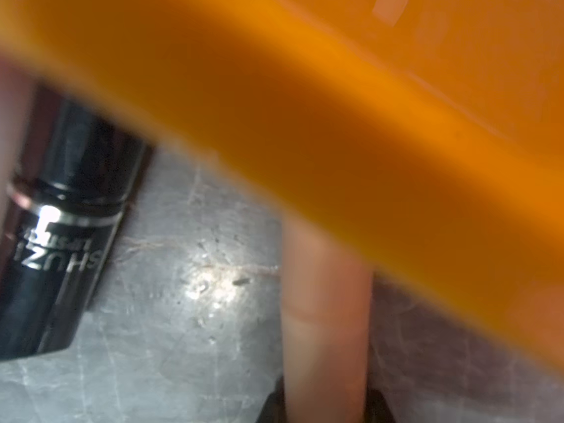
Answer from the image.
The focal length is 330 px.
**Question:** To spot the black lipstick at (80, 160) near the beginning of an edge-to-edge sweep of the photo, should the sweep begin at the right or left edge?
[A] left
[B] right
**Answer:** A

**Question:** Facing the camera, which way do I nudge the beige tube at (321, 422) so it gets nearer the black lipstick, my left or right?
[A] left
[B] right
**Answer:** B

